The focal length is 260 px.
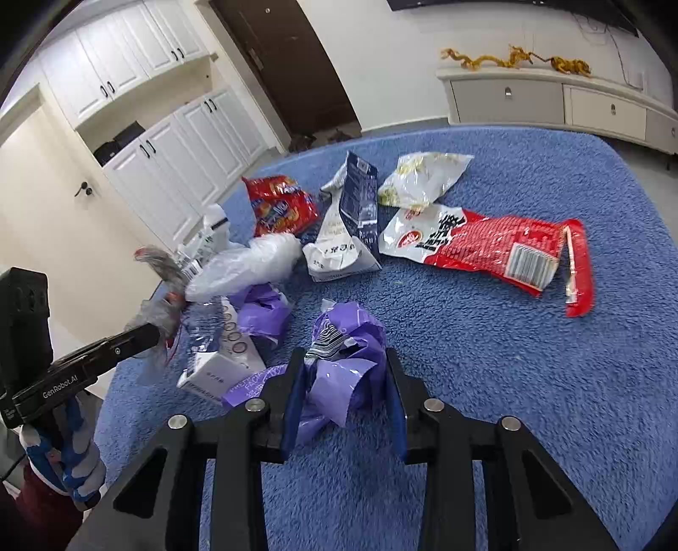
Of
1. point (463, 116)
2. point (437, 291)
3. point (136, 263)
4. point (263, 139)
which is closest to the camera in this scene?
point (437, 291)

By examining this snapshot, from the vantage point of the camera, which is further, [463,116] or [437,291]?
[463,116]

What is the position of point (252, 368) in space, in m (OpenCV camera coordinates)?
(-0.054, 0.047, 0.144)

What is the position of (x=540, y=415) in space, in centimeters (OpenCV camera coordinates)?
(8.9, 5.7, 8.3)

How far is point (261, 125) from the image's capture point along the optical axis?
207.2cm

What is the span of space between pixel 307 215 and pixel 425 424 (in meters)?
0.18

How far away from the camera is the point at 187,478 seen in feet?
0.16

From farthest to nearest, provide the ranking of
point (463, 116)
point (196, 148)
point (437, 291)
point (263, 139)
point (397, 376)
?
point (263, 139)
point (196, 148)
point (463, 116)
point (437, 291)
point (397, 376)

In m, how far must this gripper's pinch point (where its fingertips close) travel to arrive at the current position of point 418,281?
0.07

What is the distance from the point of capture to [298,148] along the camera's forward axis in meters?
1.83

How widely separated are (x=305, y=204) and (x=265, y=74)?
258.9 cm

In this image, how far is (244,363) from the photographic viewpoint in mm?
140

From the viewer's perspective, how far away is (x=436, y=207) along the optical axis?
0.602 feet

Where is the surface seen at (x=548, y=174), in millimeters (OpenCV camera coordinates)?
(185, -104, 165)

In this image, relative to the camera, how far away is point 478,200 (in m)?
0.18

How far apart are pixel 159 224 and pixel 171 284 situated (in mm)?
1756

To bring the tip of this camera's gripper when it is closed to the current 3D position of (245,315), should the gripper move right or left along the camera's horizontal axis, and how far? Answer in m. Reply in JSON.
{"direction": "left", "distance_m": 0.063}

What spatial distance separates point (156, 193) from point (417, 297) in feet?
6.34

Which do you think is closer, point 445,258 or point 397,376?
point 397,376

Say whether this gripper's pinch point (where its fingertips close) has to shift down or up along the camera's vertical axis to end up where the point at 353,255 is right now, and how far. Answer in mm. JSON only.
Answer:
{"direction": "up", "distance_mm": 57}

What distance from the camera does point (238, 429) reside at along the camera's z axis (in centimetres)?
6.3

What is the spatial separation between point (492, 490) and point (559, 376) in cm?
7.4

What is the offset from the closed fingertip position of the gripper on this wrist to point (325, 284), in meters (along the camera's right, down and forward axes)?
(-0.014, -0.040, 0.057)

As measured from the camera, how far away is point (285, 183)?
22.0 centimetres

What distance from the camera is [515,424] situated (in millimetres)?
61

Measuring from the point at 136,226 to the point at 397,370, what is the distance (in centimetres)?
192.6

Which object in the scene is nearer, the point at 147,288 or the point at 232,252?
the point at 232,252
